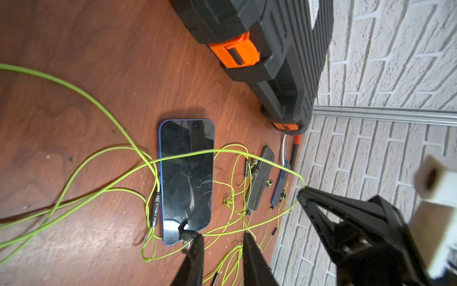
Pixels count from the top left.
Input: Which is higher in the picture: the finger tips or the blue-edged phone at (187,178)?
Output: The blue-edged phone at (187,178).
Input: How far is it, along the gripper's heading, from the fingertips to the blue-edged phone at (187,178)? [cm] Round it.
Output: About 10cm.
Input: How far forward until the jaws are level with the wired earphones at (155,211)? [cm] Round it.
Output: About 7cm.
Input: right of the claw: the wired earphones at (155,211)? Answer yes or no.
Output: No.
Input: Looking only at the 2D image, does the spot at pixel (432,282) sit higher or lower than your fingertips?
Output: Lower.
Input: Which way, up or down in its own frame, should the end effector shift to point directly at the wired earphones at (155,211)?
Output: Down.
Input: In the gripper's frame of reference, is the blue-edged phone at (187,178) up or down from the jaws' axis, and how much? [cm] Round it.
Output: 3cm down.
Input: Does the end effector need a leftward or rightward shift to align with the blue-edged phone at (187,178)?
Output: Left.
